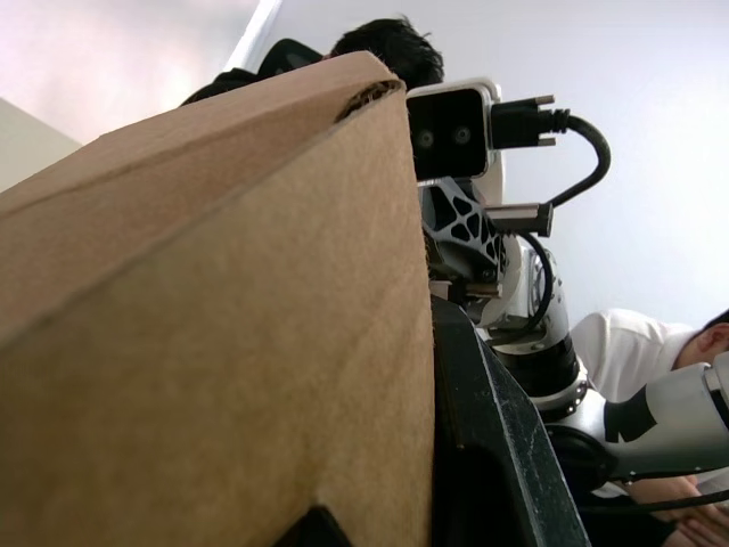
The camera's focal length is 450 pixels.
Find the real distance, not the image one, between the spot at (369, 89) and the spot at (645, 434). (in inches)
Estimated: 14.2 in.

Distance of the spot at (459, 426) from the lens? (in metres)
About 0.060 m from the camera.

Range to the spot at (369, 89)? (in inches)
Roughly 2.5 in.

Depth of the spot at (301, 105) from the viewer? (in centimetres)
Maybe 6.5 cm.

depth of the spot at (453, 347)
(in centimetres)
It's about 7.1 cm away.

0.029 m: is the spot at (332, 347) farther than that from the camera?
yes

